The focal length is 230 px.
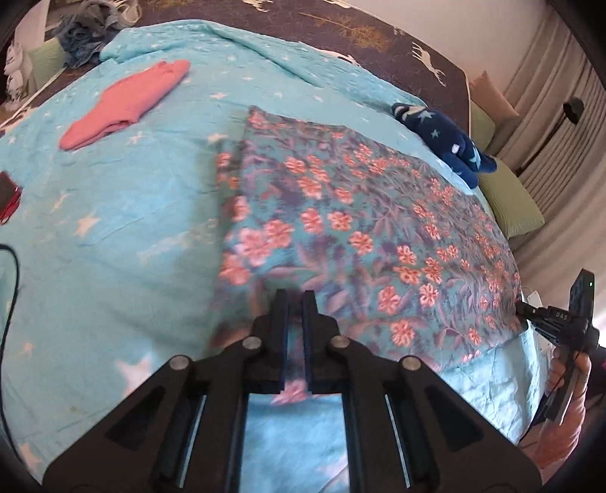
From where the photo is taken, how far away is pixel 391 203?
0.212 meters

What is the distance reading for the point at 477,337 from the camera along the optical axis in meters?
0.146

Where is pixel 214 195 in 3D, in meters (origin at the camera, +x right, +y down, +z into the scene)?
(-0.055, -0.032, 0.156)

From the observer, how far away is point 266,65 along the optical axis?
22.97 inches

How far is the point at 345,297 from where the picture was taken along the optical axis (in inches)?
4.99

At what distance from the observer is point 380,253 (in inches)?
6.34

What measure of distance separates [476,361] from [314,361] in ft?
0.580

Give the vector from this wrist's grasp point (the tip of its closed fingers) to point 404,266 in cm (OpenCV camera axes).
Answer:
(8.3, -1.6, 3.1)

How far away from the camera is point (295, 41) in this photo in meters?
0.666

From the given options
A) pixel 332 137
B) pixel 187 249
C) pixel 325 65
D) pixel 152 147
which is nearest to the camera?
pixel 187 249

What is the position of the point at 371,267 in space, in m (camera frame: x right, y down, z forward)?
(0.052, 0.017, 0.148)

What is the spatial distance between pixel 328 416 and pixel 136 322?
0.355ft

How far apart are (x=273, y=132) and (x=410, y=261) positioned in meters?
0.172

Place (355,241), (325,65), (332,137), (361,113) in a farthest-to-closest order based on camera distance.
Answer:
(325,65), (361,113), (332,137), (355,241)

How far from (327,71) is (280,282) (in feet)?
2.650

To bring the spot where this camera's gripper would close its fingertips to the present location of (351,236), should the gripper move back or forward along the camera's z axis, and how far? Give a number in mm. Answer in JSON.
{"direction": "forward", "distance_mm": 28}

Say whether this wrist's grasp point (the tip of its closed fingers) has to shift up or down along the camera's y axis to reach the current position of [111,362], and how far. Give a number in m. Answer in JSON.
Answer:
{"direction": "down", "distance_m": 0.026}

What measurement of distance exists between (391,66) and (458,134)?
2.149ft

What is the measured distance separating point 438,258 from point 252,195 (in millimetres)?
173

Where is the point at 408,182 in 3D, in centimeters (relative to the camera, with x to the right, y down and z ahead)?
(15.2, -7.7, 27.5)

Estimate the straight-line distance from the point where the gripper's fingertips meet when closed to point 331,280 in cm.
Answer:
2.6

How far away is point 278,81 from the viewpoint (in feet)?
1.258

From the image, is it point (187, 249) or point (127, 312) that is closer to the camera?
point (127, 312)

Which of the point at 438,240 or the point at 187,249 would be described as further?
the point at 438,240

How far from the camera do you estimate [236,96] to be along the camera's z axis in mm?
289

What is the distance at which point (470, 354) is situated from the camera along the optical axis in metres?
0.132

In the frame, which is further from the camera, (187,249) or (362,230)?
(362,230)
